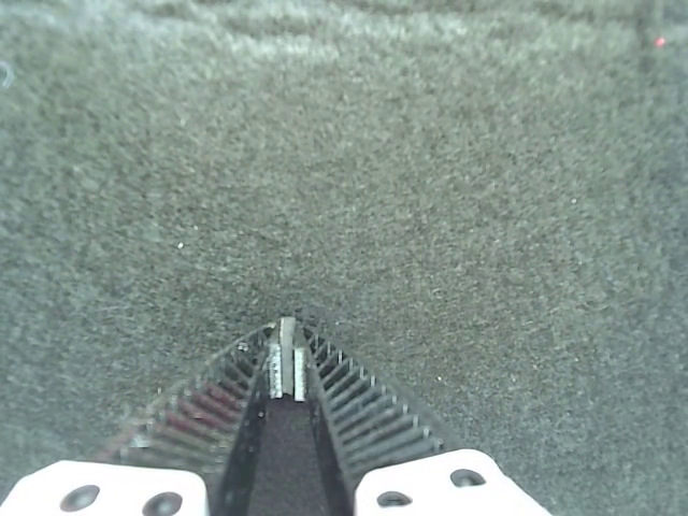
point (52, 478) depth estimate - 3.2 inches
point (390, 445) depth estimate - 3.8 inches
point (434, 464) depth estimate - 3.5 inches
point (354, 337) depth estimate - 5.6 inches
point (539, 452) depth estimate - 6.0 inches
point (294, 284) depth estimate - 5.6 inches
